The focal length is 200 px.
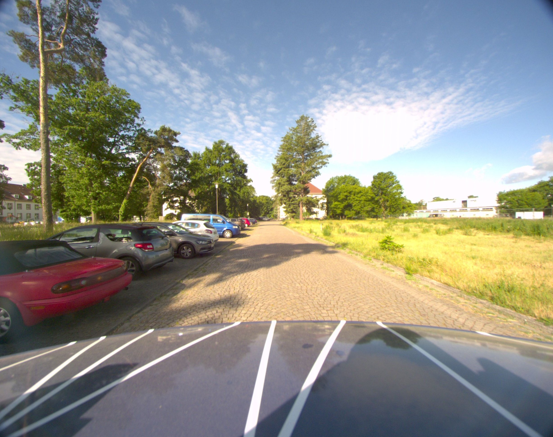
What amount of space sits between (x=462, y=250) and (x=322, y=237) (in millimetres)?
7868

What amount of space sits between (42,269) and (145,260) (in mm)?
1892

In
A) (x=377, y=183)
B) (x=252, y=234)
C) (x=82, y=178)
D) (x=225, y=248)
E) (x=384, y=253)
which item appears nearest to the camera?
(x=384, y=253)

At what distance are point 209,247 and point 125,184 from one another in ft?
126

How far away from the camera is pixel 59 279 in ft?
10.0

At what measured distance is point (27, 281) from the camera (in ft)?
9.59

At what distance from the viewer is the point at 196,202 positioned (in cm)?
5926

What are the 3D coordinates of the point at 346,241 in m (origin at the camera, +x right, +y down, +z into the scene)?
(3.91, 1.30, 11.50)

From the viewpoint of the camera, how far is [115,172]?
41245mm

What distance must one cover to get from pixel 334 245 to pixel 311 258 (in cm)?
403

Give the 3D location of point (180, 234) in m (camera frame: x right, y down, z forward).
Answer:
(-4.14, 0.68, 8.83)

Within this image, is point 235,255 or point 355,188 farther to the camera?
point 355,188

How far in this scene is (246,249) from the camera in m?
10.8

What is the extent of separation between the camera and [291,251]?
9.96 metres

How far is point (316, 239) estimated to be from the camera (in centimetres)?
1544

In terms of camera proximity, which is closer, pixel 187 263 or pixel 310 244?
pixel 187 263

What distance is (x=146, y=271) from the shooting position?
5.26 m

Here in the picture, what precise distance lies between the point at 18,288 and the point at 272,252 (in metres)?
7.68

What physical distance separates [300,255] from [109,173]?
4974cm

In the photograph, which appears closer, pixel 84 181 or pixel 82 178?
pixel 84 181

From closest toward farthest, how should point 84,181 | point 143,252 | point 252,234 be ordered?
point 143,252 < point 252,234 < point 84,181

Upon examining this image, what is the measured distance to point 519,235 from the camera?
1149 cm

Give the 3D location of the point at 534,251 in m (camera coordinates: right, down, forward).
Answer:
(11.02, 1.41, 8.85)
